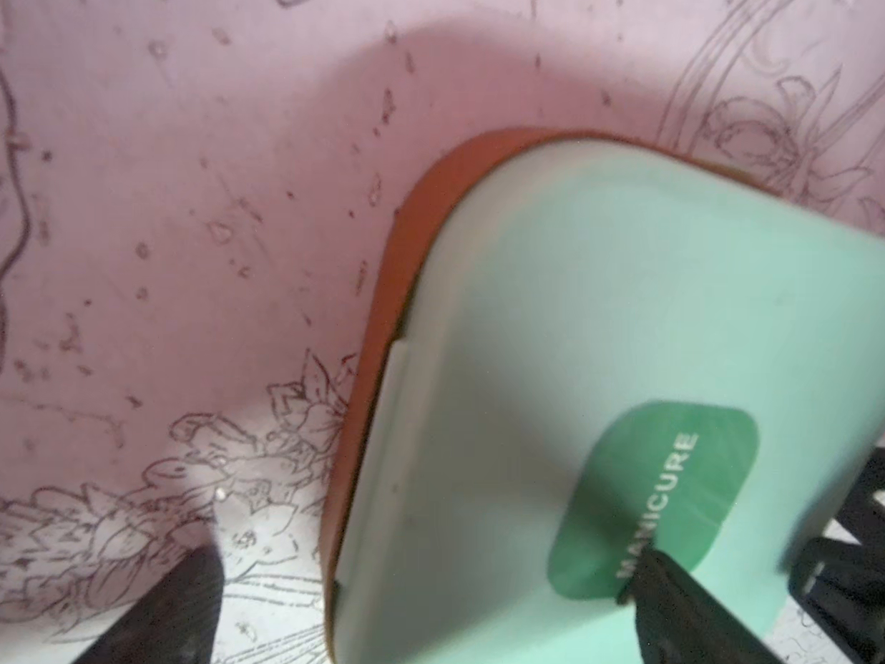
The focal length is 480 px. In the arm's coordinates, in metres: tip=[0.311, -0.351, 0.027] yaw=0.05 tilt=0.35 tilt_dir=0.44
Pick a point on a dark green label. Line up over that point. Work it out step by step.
Dark green label: pixel (669, 464)
Where the gripper would land: (429, 579)
Gap right in the picture ≈ 0.039 m
Gap up in the picture ≈ 0.026 m
Picture right, in the arm's axes = (cos(yaw), sin(yaw)) = (cos(0.05), sin(0.05)) = (0.999, 0.050)
Picture up, in the arm's axes = (-sin(yaw), cos(yaw)) = (-0.050, 0.999)
Move = gap right × picture right + gap up × picture up = 0.039 × (0.999, 0.050) + 0.026 × (-0.050, 0.999) = (0.038, 0.028) m
Goal = tip + move = (0.311, -0.351) + (0.038, 0.028) = (0.349, -0.323) m
Length of the move = √(0.038² + 0.028²) = 0.047 m
Lined up already (within 0.02 m)? 0.047 ≥ 0.02, so no
